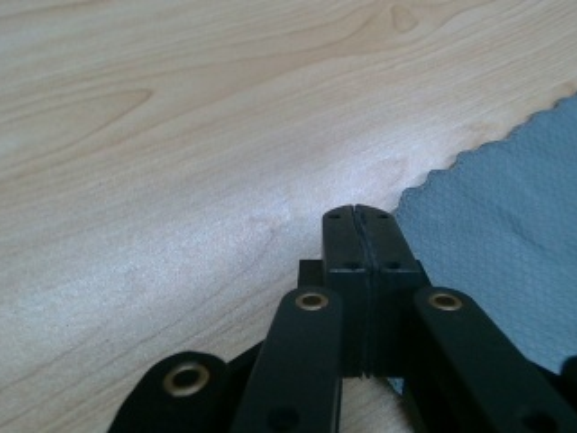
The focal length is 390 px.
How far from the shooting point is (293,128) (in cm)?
13.8

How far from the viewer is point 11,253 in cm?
11.8

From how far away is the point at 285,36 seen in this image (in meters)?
0.15

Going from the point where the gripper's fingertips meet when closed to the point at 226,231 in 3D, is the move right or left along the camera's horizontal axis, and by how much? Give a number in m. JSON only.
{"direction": "left", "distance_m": 0.037}

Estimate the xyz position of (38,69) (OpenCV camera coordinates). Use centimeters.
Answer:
(-8.8, -5.2, 14.3)

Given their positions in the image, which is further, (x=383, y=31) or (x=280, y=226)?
(x=383, y=31)

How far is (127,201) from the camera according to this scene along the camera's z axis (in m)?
0.12

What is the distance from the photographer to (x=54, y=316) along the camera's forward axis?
112mm

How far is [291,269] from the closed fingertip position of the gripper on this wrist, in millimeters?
20

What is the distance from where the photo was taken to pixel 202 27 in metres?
0.15

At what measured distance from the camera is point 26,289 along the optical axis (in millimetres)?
114

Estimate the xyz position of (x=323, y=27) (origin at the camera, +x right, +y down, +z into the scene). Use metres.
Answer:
(0.014, -0.076, 0.157)

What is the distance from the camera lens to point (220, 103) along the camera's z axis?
0.462ft

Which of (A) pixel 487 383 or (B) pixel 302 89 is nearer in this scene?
(A) pixel 487 383

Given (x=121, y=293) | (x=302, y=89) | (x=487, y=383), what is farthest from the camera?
(x=302, y=89)

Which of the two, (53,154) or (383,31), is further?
(383,31)

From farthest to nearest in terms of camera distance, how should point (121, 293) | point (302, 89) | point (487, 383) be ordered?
point (302, 89)
point (121, 293)
point (487, 383)

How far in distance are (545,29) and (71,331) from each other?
0.21m

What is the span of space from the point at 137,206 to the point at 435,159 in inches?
3.96

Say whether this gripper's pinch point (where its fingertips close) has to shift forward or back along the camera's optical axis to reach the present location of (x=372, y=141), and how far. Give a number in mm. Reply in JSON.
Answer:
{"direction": "forward", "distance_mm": 24}

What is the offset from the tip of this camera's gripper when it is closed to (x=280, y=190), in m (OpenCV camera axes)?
(-0.020, -0.016, 0.016)

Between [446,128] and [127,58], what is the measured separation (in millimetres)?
120

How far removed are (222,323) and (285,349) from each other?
54 millimetres

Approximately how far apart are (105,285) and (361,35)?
13.0 cm

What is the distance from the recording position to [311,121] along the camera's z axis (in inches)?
5.48

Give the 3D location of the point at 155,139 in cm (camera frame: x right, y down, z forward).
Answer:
(-4.4, -2.6, 13.4)

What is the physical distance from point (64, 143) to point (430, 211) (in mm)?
122
